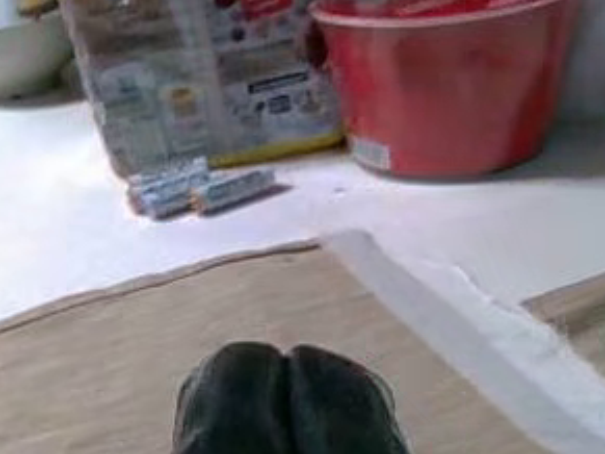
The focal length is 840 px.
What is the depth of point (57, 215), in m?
0.474
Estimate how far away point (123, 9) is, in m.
0.452
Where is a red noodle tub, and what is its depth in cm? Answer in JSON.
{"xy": [445, 69], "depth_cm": 39.8}
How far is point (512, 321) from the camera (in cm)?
31.5
